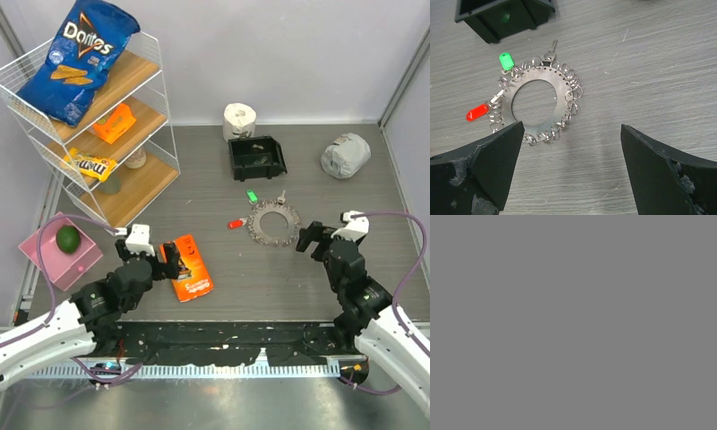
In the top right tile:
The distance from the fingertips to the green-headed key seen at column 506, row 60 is 10.3 inches.
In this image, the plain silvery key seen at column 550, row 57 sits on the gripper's left.
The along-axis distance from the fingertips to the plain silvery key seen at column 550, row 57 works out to 7.9 inches.
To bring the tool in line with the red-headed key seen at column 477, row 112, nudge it left.
